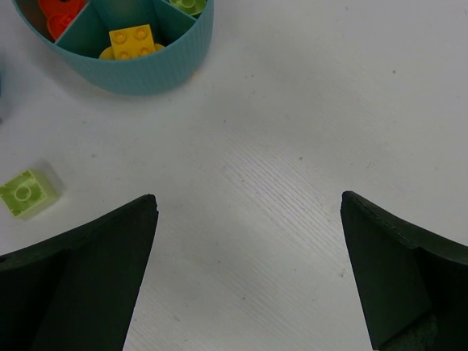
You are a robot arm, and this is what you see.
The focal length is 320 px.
Input: If I flick the yellow brick @ (133, 42) sideways toward whichever left-or-right border of the image is closest, does it go left or right?
Output: left
Input: If the lime green lego @ (27, 194) were nudged away from the picture's centre line, which way would it travel, right or left?
Output: left
Input: From the camera's view, which way should the lime green lego @ (27, 194) not be slid if it is meant to get closer to the yellow brick @ (133, 42) sideways: left or right?
Output: left
